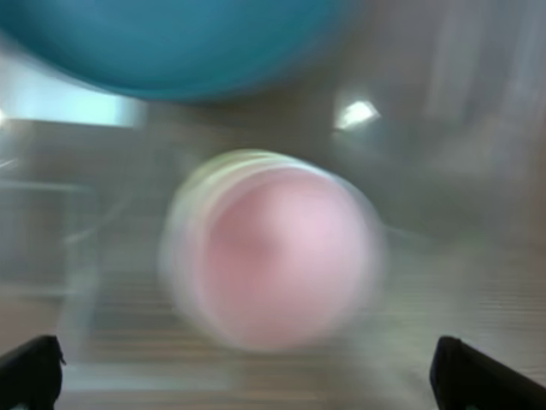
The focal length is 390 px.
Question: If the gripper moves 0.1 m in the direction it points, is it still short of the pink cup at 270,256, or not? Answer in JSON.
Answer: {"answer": false}

